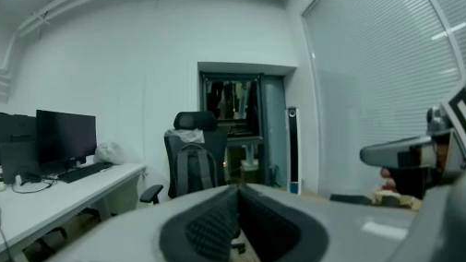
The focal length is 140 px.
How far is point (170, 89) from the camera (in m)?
1.289
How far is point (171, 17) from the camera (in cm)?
133.2
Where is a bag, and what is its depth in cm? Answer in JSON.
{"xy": [195, 165], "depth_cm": 85.6}
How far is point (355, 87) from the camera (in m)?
0.839
